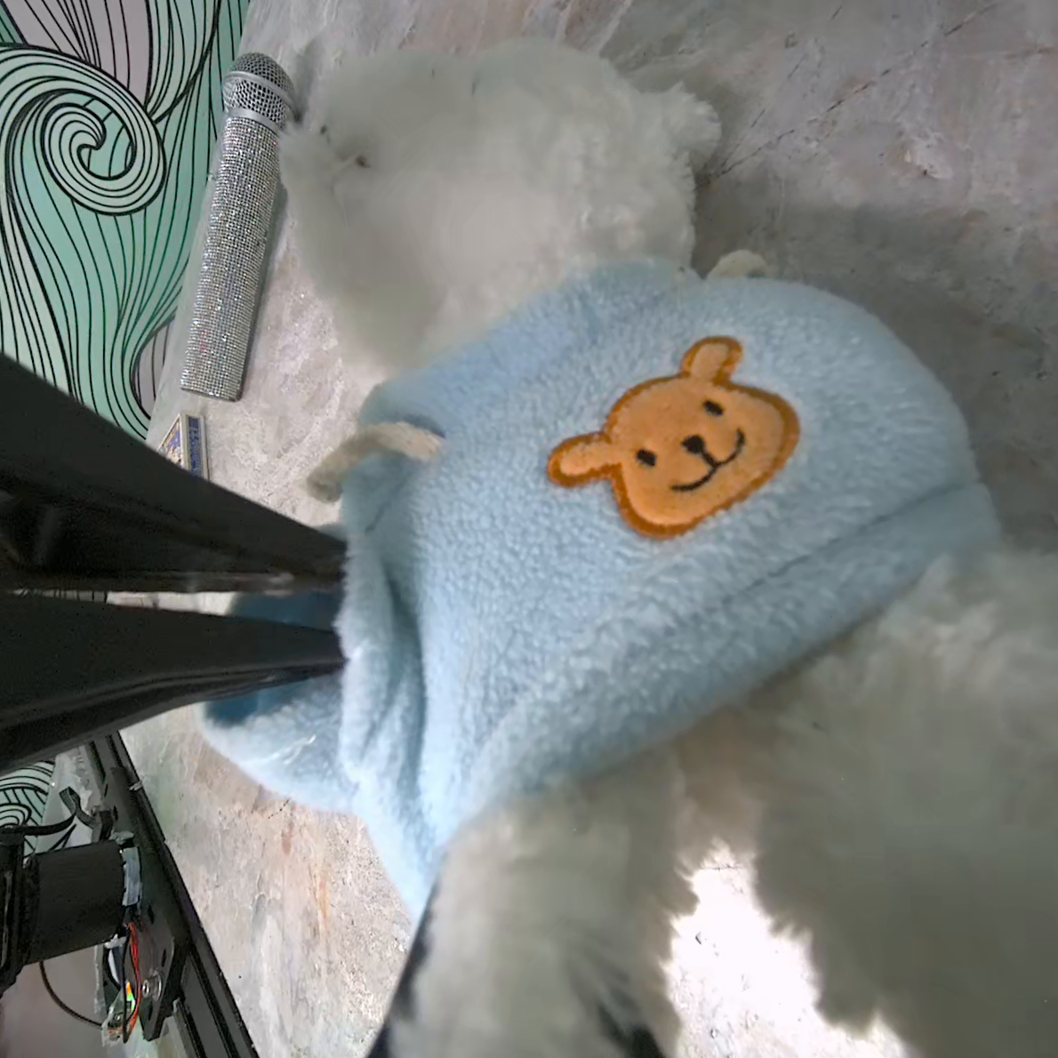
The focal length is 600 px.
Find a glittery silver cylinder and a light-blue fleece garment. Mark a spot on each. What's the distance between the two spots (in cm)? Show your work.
Glittery silver cylinder: at (257, 83), depth ≈ 42.2 cm
Light-blue fleece garment: at (541, 635), depth ≈ 9.1 cm
Offset across the image ≈ 35.7 cm
Depth offset = 42.2 - 9.1 = 33.1 cm
Distance = √(offset across the image² + depth offset²) = √(35.7² + 33.1²) = 48.7 cm
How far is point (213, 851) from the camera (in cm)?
37.8
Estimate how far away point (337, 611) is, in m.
0.11
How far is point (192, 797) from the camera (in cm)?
41.0
